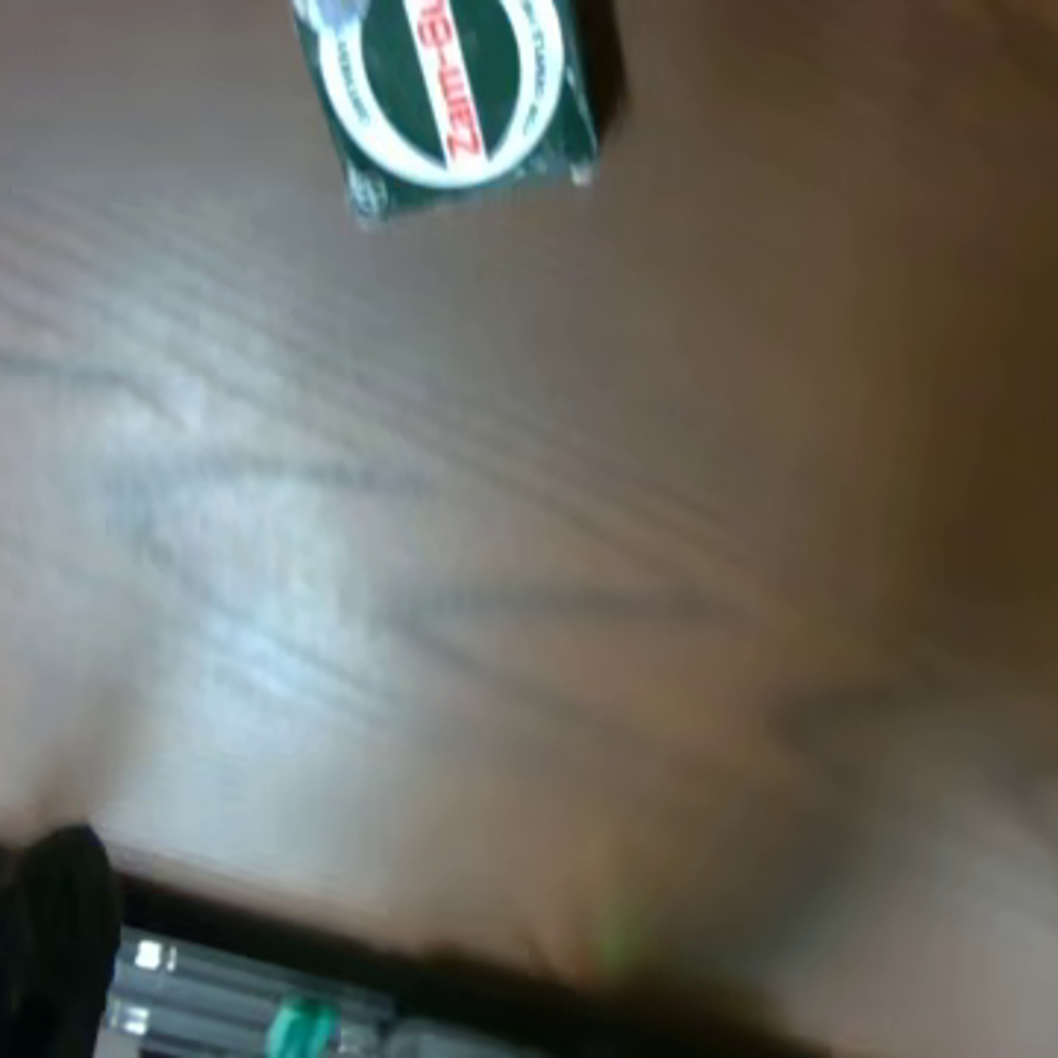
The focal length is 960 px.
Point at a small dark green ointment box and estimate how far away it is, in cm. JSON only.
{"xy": [448, 74], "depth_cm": 21.8}
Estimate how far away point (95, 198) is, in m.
0.25
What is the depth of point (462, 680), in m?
0.33
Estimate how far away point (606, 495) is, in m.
0.30
